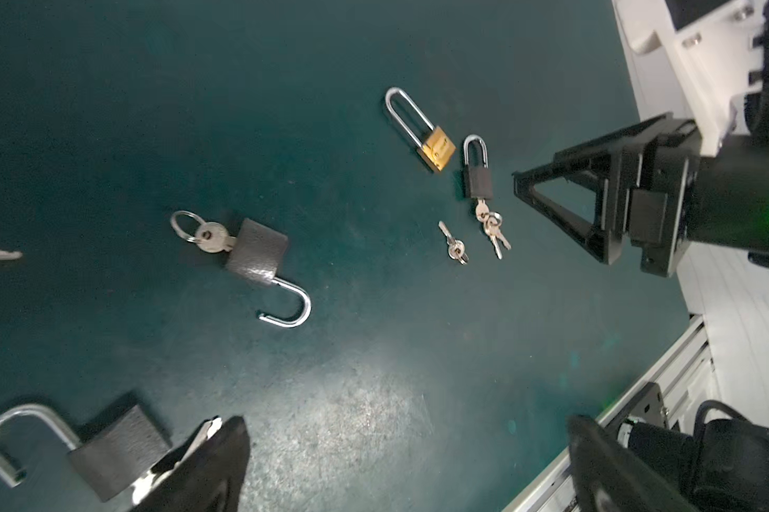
which way from the key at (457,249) are the jaws in the image, right or left?
a. right
b. left
-> b
Is the brass padlock at (436,149) more than 200 millimeters distant from the gripper fingertips along a straight line?
a. Yes
b. No
-> a
Based on the image, should the gripper go left or right to retreat from the grey padlock at (478,184)?
a. right
b. left
-> b
